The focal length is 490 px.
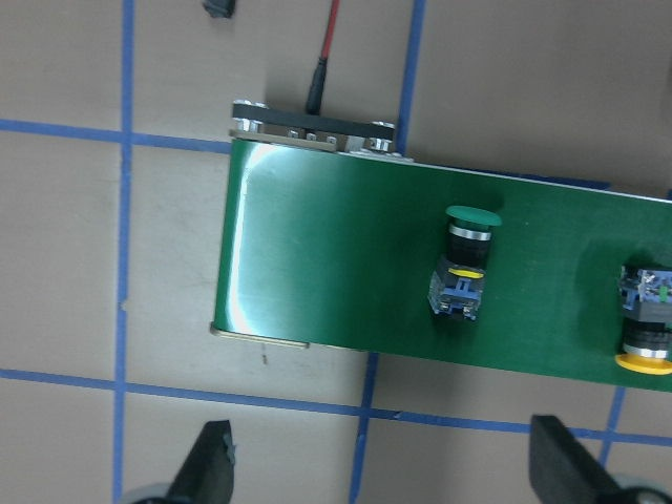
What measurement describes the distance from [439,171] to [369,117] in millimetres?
95

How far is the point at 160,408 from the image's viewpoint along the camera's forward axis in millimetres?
476

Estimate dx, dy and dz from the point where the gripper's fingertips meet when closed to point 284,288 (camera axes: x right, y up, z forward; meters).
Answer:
(-0.054, 0.031, 0.212)

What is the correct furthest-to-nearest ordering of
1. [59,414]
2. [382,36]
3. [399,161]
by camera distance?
[59,414] > [382,36] > [399,161]

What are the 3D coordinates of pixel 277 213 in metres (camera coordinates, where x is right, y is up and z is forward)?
(-0.045, 0.030, 0.361)

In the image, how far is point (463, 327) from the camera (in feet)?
1.24

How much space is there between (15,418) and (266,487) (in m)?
0.26

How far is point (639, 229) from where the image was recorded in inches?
14.28

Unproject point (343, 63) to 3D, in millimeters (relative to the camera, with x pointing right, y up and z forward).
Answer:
(4, 159, 405)

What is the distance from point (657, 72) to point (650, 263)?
16.4 centimetres

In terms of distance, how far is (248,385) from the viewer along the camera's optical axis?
0.47 meters

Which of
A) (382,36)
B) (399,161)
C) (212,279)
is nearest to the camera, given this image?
(399,161)

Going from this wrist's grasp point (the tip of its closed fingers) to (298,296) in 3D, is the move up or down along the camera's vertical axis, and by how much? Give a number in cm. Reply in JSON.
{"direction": "up", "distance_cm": 2.5}

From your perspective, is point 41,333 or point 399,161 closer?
point 399,161

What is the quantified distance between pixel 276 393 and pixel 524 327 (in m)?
0.24

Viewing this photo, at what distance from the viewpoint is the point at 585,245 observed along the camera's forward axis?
365mm

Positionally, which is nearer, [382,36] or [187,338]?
[382,36]

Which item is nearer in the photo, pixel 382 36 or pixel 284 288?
pixel 284 288

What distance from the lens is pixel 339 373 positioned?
1.525 ft

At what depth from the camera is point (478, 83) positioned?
1.336 feet

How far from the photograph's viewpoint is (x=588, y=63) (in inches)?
15.84

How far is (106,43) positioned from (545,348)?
1.425 ft

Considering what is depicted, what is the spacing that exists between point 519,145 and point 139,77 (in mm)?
328

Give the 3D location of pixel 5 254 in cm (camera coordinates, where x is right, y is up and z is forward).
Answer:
(-30.6, -0.1, 44.6)

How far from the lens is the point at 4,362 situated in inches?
18.46

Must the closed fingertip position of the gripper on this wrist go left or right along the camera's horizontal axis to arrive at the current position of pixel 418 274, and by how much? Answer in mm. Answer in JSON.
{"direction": "right", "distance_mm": 48}

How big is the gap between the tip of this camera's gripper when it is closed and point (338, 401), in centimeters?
32.2
